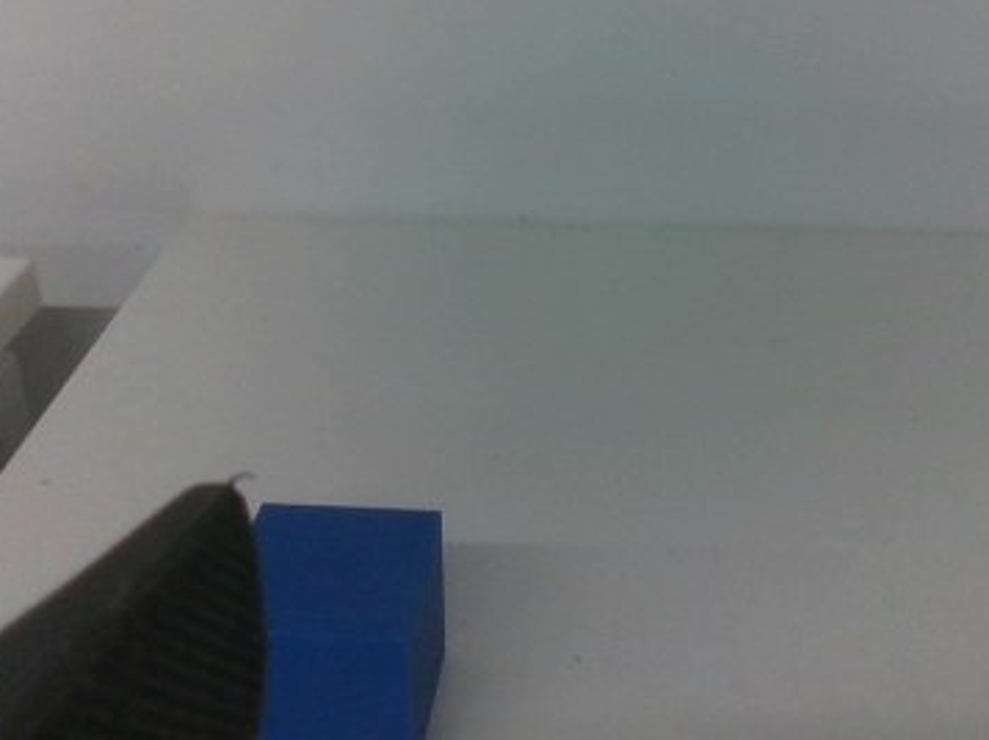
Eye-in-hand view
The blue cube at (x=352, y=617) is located 8.2 in from the end effector's fingertips.
